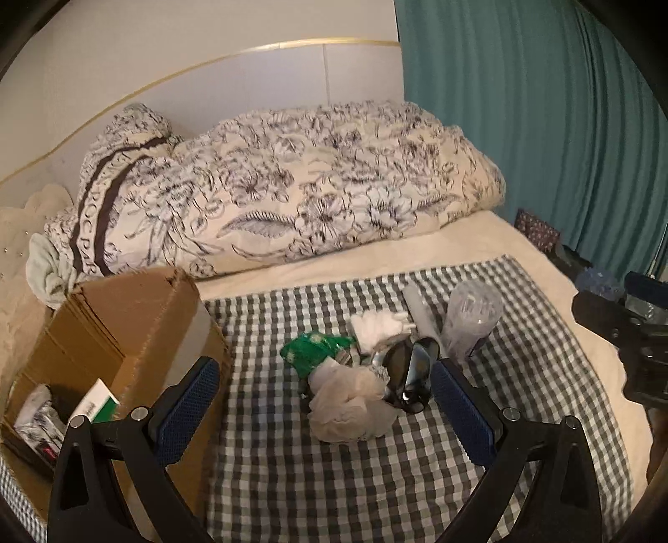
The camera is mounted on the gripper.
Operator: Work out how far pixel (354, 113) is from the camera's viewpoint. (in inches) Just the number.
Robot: 23.2
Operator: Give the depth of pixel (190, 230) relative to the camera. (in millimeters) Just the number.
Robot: 405
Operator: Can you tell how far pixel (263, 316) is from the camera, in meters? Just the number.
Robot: 0.378
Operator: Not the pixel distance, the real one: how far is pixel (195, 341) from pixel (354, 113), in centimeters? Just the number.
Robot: 67.7
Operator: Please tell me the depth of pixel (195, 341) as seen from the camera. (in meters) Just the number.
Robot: 0.219
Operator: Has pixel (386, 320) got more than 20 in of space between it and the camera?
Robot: no
